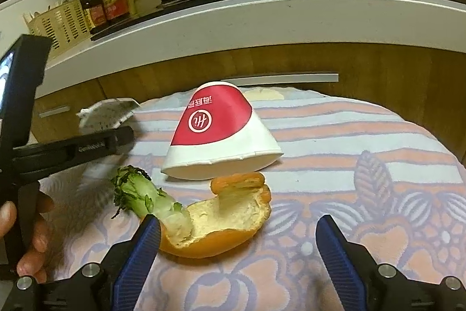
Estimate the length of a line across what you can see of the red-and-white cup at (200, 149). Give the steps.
True size: about 8.7 cm
Opposite edges: (166, 174), (254, 111)
Size in the image = sqrt((254 - 166)^2 + (174 - 111)^2) = 108 px
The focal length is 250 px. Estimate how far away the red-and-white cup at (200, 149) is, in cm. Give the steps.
Distance from the camera = focal length * true size / size in the image = 250 * 8.7 / 108 = 20.1 cm
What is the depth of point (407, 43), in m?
0.205
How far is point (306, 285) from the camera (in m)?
0.128
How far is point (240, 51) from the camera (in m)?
0.277
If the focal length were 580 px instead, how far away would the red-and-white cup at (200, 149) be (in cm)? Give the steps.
Distance from the camera = focal length * true size / size in the image = 580 * 8.7 / 108 = 46.7 cm
